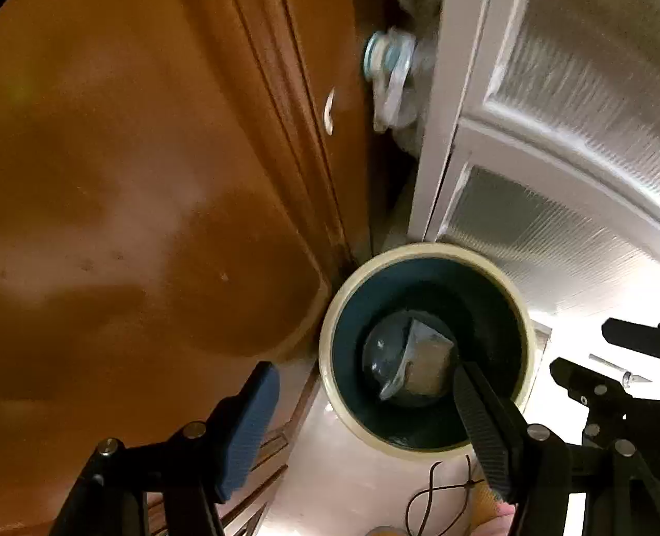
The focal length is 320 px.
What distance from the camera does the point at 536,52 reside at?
0.345 ft

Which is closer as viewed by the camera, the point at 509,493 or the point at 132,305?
the point at 509,493

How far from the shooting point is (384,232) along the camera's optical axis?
406 millimetres

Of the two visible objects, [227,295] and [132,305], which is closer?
[132,305]

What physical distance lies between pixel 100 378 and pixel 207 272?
66mm

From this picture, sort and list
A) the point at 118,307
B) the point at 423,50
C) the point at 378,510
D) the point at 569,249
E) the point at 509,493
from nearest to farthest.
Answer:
the point at 509,493 → the point at 118,307 → the point at 423,50 → the point at 569,249 → the point at 378,510

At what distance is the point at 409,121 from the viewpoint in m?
0.20

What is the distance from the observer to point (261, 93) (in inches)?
4.41

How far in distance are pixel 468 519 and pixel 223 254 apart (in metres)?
0.59

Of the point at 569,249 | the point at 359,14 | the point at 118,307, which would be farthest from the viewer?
the point at 569,249

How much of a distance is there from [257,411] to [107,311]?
6.0 cm

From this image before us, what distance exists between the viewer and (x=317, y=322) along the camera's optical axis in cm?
33.6

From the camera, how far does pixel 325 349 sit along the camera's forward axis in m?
0.30

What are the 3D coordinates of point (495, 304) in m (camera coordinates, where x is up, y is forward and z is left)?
(-0.040, 0.321, -0.183)

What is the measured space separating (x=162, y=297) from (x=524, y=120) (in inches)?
7.79

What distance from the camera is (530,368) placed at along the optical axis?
276mm

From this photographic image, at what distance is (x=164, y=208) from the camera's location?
97 mm

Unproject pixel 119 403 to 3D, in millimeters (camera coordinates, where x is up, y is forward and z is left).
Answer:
(-53, 101, 87)

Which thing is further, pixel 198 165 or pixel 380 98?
pixel 380 98

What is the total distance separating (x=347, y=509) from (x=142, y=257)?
55.2cm

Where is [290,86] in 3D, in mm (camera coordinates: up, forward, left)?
(80, 125, 19)

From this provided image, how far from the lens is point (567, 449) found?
2.10 inches

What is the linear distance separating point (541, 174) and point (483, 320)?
23.7cm
